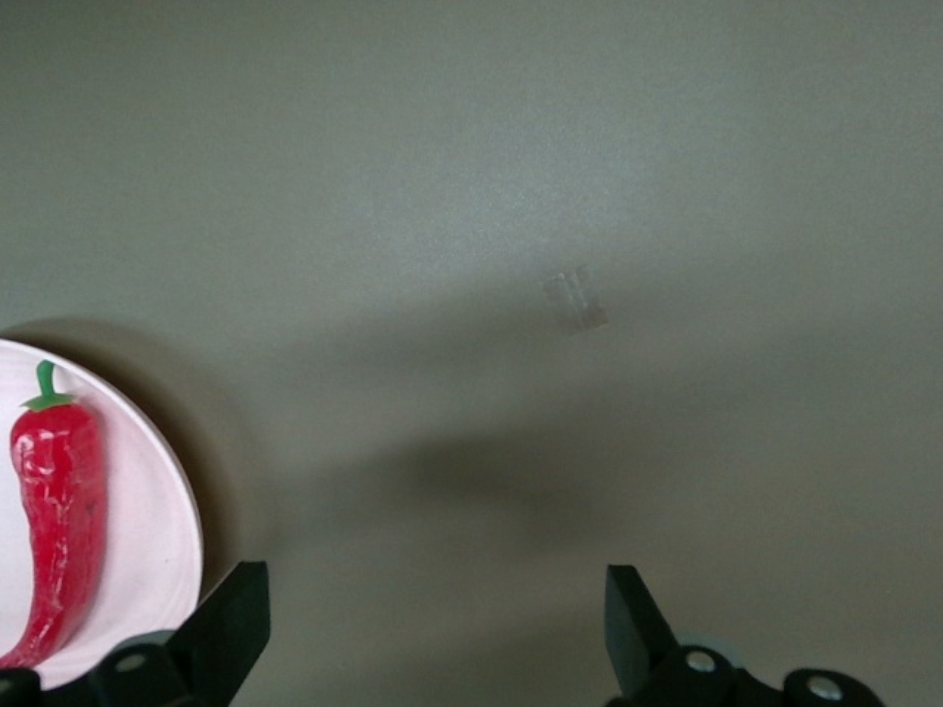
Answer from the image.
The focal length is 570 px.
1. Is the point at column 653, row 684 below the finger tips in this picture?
Yes
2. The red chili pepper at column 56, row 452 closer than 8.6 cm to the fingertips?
No
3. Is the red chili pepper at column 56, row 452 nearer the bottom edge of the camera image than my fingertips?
No
